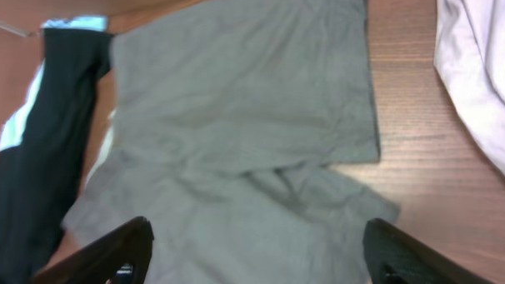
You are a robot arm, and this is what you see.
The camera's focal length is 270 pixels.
Operator question: is the grey cloth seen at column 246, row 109 on the right of the gripper? (Y/N)
N
How far away along the pointing direction is the grey cloth from the gripper fingertips, in mm? Digits only.
330
